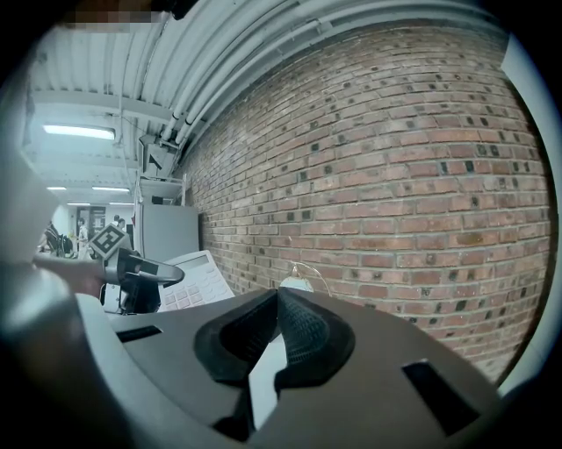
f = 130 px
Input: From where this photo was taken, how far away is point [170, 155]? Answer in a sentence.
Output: The camera is separated from point [170, 155] by 174.6 cm.
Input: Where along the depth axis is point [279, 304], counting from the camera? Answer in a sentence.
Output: Point [279, 304] has a depth from the camera of 9.6 cm.
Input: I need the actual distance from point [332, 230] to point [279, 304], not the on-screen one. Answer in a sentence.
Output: The segment joining point [332, 230] and point [279, 304] has a length of 44.3 cm.
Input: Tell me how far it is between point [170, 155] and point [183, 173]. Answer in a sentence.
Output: Point [183, 173] lies at a distance from point [170, 155] of about 42.0 cm.
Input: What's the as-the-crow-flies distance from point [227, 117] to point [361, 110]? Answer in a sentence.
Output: The vector from point [227, 117] to point [361, 110] has a length of 117.4 cm.
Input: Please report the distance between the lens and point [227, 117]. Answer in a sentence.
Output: Point [227, 117] lies at roughly 102.6 cm from the camera.
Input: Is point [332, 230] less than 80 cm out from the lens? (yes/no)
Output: yes
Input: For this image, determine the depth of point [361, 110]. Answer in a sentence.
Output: The range from the camera to point [361, 110] is 39.6 cm.
